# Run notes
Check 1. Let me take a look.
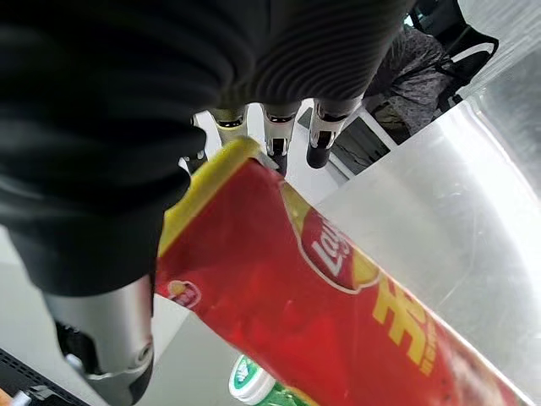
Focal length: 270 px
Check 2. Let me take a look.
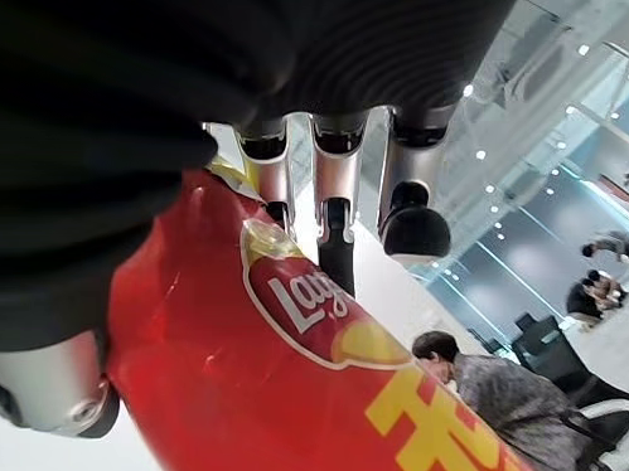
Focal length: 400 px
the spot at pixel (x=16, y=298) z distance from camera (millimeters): 85
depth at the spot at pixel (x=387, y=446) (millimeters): 97
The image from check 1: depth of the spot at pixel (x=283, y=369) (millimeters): 134
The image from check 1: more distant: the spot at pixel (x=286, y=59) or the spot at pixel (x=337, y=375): spot at pixel (x=337, y=375)
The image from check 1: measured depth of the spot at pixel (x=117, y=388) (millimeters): 104
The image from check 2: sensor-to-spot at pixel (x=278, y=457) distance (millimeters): 94
